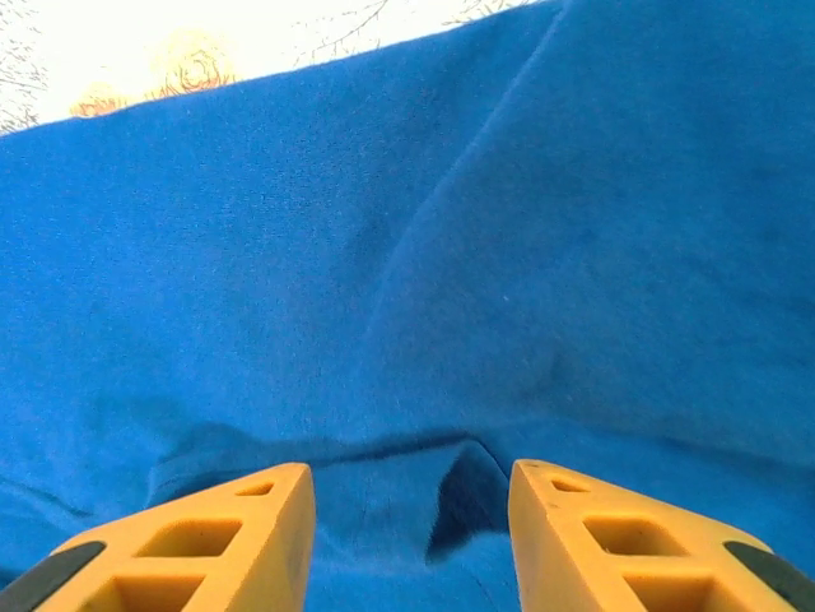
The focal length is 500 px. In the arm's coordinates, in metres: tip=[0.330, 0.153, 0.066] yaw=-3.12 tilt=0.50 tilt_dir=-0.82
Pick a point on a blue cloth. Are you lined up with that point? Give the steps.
Blue cloth: pixel (420, 255)
Where the gripper would land: (457, 431)
Gap right in the picture ≈ -0.010 m
Gap up in the picture ≈ 0.043 m
Picture right, in the arm's axes = (cos(yaw), sin(yaw)) = (cos(-3.12), sin(-3.12)) = (-1.000, -0.022)
Picture up, in the arm's axes = (-sin(yaw), cos(yaw)) = (0.022, -1.000)
Move = gap right × picture right + gap up × picture up = -0.010 × (-1.000, -0.022) + 0.043 × (0.022, -1.000) = (0.011, -0.043) m
New position = tip + move = (0.330, 0.153) + (0.011, -0.043) = (0.341, 0.110) m
Distance to move = √(0.011² + (-0.043)²) = 0.044 m
Lined up (within 0.02 m)? 0.044 ≥ 0.02, so no
